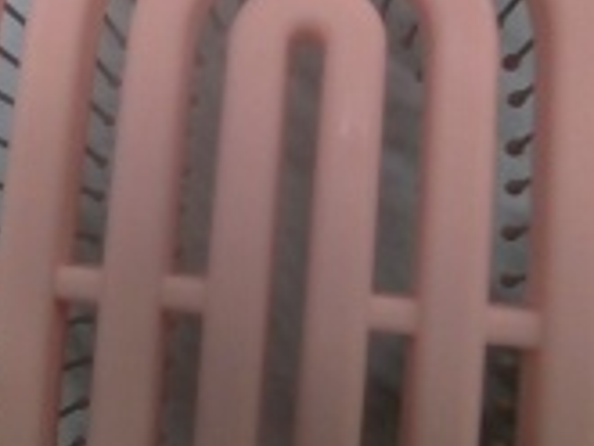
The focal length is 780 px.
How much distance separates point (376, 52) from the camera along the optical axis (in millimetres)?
66

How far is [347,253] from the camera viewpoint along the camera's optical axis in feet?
0.212

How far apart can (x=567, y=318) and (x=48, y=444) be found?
0.042 meters

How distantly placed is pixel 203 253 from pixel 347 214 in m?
0.013

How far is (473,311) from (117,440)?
0.030 m

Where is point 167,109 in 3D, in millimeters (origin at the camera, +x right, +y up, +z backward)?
(-11, 9, -63)

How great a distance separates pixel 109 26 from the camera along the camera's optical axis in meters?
0.068

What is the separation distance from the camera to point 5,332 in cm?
6.0

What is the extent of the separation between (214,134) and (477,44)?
2.3cm

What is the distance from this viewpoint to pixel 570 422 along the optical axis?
0.061 m

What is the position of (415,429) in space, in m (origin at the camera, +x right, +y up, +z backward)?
(0.009, -0.016, -0.064)

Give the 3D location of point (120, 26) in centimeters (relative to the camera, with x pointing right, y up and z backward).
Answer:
(-1.6, 1.8, -6.9)

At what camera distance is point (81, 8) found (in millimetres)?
63

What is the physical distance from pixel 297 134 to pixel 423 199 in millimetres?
13

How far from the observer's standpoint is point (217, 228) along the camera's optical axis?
0.210ft

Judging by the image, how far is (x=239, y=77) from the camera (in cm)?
6.6

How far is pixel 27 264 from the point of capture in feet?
0.198

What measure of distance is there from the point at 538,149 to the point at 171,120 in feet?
0.098
